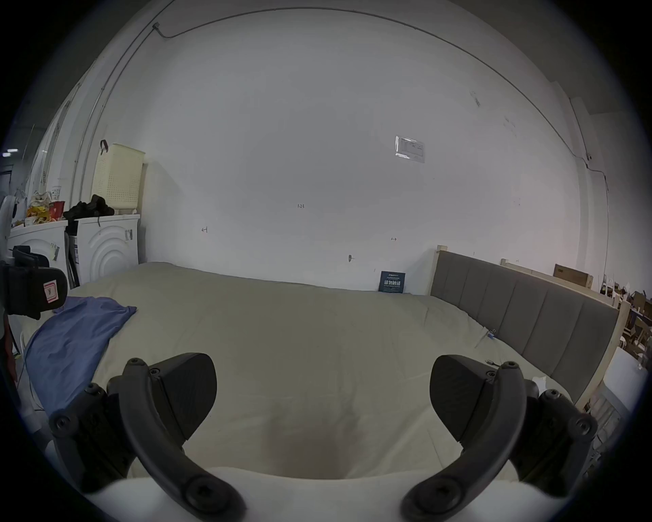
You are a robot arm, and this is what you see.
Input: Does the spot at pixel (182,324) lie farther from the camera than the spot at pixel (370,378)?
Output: yep
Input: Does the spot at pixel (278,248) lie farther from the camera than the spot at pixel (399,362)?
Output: yep
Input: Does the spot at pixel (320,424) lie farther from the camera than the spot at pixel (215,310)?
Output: nope
